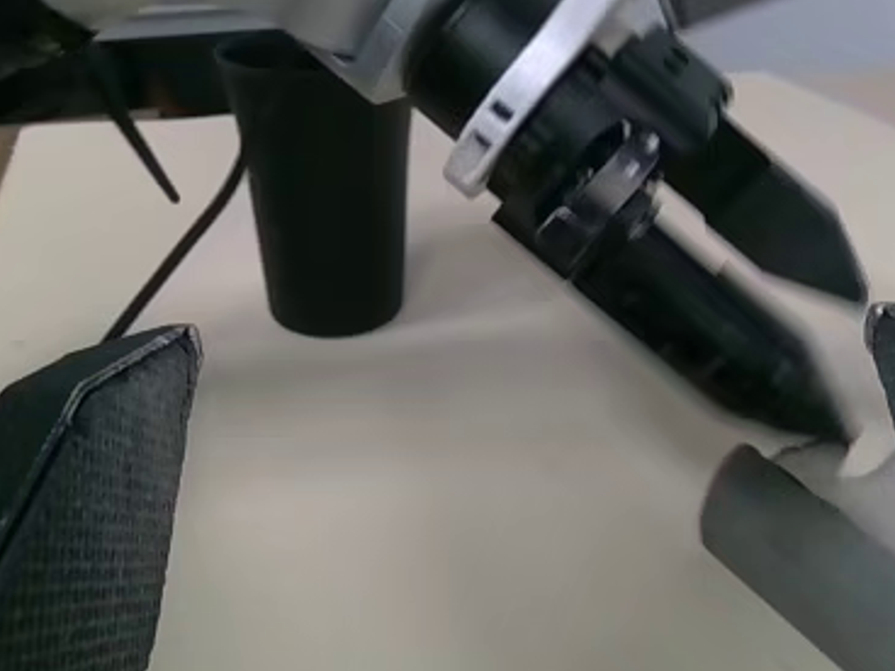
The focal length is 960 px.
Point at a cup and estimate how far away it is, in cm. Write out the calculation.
Position in the image: (314, 181)
Edges: (252, 195), (407, 163)
Span in pixels = √((407 − 252)² + (195 − 163)²) = 158 px
True span ≈ 6.1 cm
Depth = focal length × true span / span in pixels = 960 × 6.1 / 158 = 37.1 cm
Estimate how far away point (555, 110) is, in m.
0.225
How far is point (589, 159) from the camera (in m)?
0.225
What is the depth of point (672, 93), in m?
0.227
